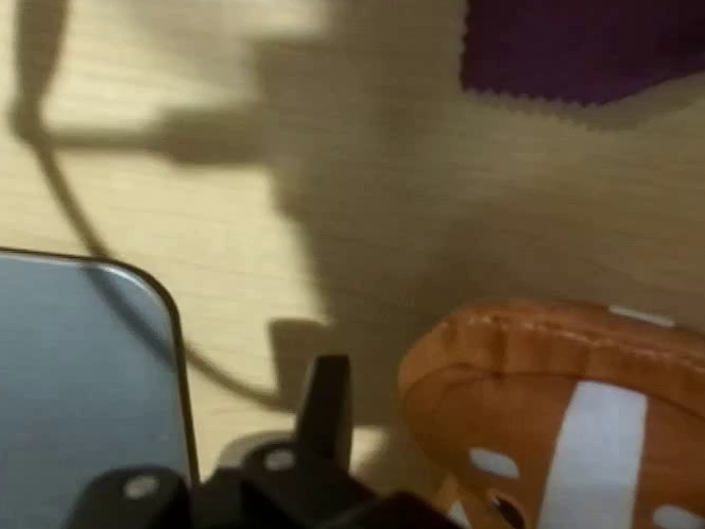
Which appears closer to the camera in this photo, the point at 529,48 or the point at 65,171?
the point at 529,48

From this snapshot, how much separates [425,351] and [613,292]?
56mm

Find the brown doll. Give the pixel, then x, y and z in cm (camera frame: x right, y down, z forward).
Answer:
[501,391], at (3.4, 2.9, 17.3)

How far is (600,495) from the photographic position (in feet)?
0.539

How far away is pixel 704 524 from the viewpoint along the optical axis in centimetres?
15.9

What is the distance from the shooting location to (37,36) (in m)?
0.187

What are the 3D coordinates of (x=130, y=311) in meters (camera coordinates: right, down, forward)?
(-0.062, 0.014, 0.224)

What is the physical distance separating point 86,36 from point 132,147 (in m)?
0.027

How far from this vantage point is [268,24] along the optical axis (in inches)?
6.99

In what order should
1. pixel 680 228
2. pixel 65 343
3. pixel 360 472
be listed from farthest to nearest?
1. pixel 360 472
2. pixel 65 343
3. pixel 680 228

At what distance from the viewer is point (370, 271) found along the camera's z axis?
0.210 m

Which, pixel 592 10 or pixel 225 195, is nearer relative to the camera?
pixel 592 10

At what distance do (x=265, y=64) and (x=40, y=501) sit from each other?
17.7cm

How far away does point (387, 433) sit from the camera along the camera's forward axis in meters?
0.245

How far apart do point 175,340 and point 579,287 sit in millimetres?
116

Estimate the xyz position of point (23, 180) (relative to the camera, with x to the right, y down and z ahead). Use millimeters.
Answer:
(-84, -21, 210)

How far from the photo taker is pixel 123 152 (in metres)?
0.201

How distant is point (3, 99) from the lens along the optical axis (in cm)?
19.8

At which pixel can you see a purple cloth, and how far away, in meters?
(638, 9), 0.160 meters
